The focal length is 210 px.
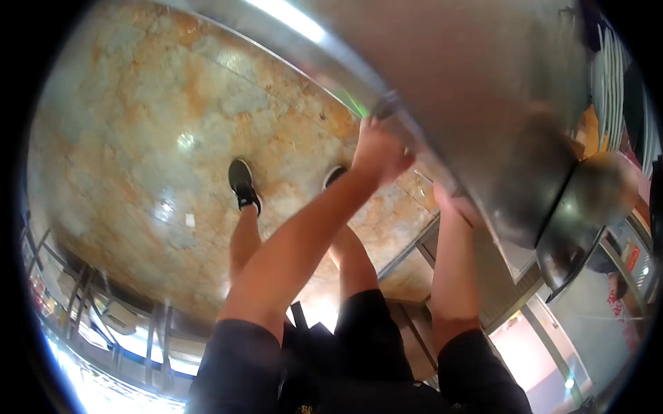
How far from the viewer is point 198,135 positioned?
0.674 m

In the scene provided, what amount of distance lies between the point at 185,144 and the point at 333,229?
79.5 centimetres

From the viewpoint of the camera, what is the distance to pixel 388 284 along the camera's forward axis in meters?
1.843

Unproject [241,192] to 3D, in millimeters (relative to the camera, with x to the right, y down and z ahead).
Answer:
(-427, -72, 805)

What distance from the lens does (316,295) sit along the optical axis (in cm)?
155.4

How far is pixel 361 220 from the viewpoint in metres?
1.200

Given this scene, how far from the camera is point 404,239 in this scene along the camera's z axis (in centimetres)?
144.3

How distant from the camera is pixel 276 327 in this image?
0.225 metres

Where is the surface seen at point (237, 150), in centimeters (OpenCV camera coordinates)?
(-44.1, -24.3, 76.8)

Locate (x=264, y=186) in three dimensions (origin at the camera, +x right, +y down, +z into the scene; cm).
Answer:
(-35.7, -10.2, 88.7)

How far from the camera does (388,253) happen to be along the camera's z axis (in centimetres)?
143.1

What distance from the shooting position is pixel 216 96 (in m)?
0.630

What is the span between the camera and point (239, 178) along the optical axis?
2.605 feet

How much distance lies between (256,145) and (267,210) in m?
0.306
